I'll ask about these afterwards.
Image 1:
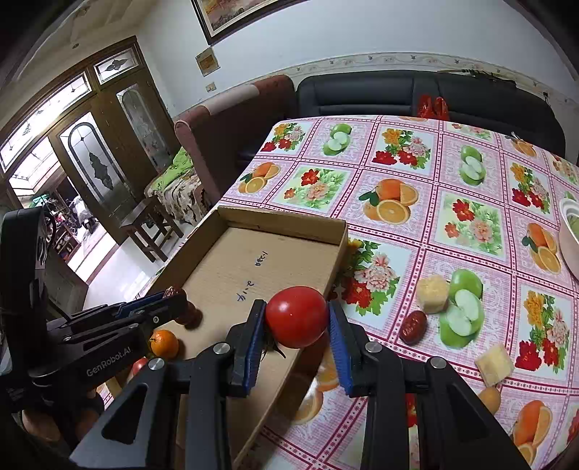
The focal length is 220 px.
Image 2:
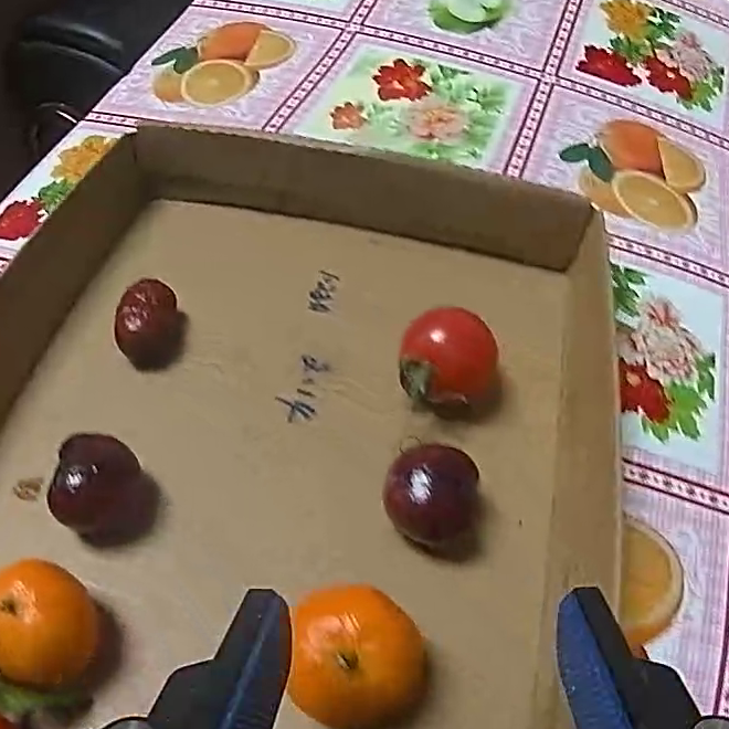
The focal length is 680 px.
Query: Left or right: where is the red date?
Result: left
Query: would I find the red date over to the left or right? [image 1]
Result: right
